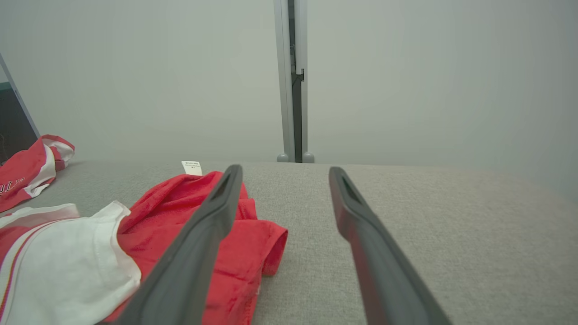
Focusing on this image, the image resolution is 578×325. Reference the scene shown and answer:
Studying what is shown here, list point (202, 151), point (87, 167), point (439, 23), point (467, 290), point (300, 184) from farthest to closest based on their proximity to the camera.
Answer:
point (202, 151), point (439, 23), point (87, 167), point (300, 184), point (467, 290)

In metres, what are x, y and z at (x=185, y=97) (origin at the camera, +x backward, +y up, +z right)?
(-0.689, 0.254, -0.327)

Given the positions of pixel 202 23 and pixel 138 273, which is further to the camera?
pixel 202 23

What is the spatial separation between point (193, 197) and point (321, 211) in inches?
6.34

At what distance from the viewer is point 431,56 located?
54.9 cm

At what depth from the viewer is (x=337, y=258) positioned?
0.216 metres

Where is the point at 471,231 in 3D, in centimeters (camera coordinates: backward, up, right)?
(-23.6, -5.9, 19.9)

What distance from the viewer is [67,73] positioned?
70.3cm

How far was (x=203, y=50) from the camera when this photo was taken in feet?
2.025

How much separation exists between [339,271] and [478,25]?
673 millimetres

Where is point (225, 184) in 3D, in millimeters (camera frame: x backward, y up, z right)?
(-95, -3, -28)

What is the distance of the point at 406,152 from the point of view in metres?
0.674

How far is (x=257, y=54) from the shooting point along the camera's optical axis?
0.603m

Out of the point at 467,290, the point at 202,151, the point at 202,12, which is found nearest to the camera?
the point at 467,290

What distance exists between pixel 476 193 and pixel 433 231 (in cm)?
11.9

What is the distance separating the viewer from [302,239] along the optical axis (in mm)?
239

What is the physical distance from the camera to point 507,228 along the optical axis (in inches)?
9.36

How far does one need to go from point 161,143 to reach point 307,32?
60.1 cm

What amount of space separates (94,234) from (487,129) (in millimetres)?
860

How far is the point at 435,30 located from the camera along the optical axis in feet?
1.709

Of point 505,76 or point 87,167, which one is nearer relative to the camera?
point 87,167

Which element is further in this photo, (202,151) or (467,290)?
(202,151)

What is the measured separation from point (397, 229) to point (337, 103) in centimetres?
48.2
